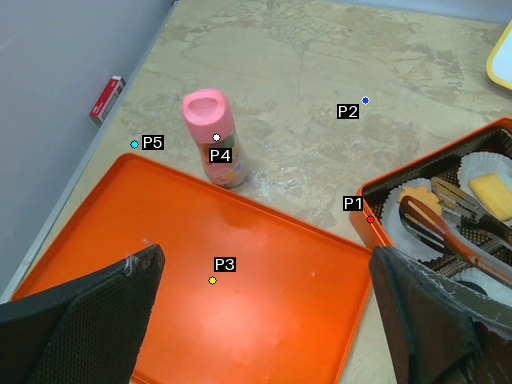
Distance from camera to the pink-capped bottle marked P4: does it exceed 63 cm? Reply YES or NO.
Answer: NO
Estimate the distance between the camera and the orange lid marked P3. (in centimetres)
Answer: From where the picture was taken, the orange lid marked P3 is about 35.9 cm away.
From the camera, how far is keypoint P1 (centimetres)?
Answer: Keypoint P1 is at a depth of 31.5 cm.
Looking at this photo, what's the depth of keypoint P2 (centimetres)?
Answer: Keypoint P2 is at a depth of 44.2 cm.
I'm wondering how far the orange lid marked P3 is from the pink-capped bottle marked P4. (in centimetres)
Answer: The distance of the pink-capped bottle marked P4 from the orange lid marked P3 is about 14.6 cm.
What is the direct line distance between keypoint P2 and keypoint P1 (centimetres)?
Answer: Going straight from keypoint P2 to keypoint P1 covers 19.8 cm.
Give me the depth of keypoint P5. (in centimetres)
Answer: The camera sees keypoint P5 at a depth of 44.8 cm.
